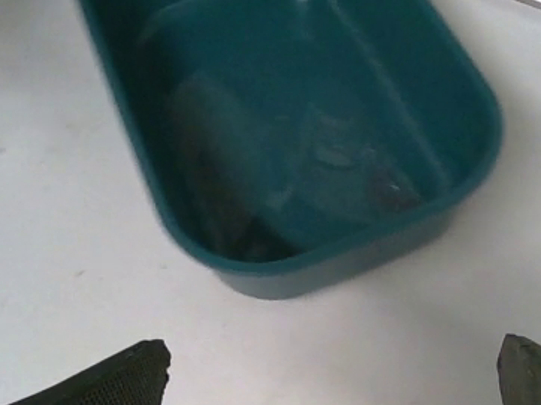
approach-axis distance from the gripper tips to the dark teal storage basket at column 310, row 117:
0.214 m
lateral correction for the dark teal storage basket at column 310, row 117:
left 0.008 m
